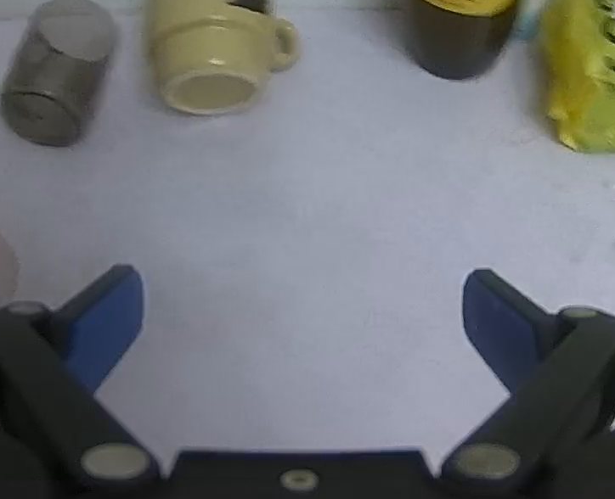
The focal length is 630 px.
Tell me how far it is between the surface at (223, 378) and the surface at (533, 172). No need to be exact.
roughly 0.23m
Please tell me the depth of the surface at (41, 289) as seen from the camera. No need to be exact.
0.37m, roughly.
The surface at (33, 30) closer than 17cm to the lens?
No
